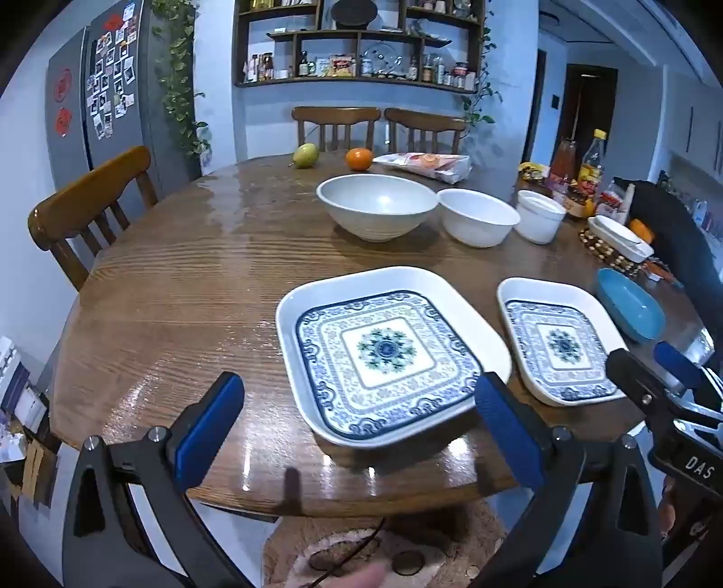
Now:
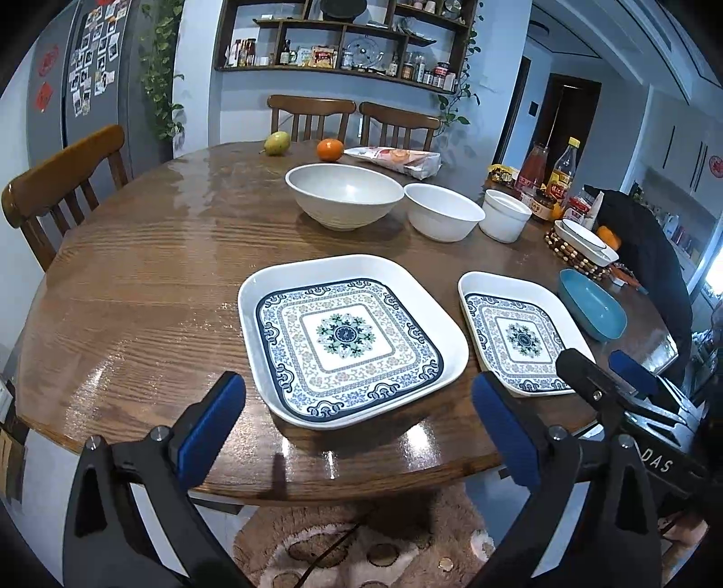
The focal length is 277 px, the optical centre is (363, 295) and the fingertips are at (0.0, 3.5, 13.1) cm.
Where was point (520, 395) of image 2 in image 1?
[558, 405]
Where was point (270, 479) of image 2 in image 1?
[311, 496]
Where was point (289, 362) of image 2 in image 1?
[330, 380]
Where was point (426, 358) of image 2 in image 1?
[468, 371]
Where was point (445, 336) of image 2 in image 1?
[486, 347]
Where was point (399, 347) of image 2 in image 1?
[440, 360]
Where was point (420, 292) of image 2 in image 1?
[460, 302]
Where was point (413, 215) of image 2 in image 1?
[447, 222]
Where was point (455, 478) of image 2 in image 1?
[495, 492]
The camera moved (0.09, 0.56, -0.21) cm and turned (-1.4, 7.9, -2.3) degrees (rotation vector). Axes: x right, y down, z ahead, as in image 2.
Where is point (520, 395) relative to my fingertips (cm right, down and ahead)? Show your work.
Match in image 1: (558, 405)
Lens distortion: too large to triangulate
Estimated depth ≈ 17.4 cm
Right of the camera ≈ 11.8 cm
Down from the camera ≈ 7.6 cm
From the fingertips = (right, down, depth) − fingertips = (11.8, 7.6, 17.4) − (0.0, 3.5, 13.1) = (11.8, 4.1, 4.3) cm
Would the fingertips close on that exact spot? no
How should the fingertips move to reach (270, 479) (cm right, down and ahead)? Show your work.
Match in image 1: (311, 496)
Lens distortion: too large to triangulate
Estimated depth ≈ 11.4 cm
Right of the camera ≈ -4.8 cm
Down from the camera ≈ 9.5 cm
From the fingertips = (right, down, depth) − fingertips = (-4.8, 9.5, 11.4) − (0.0, 3.5, 13.1) = (-4.8, 6.0, -1.7) cm
Would the fingertips close on that exact spot? no
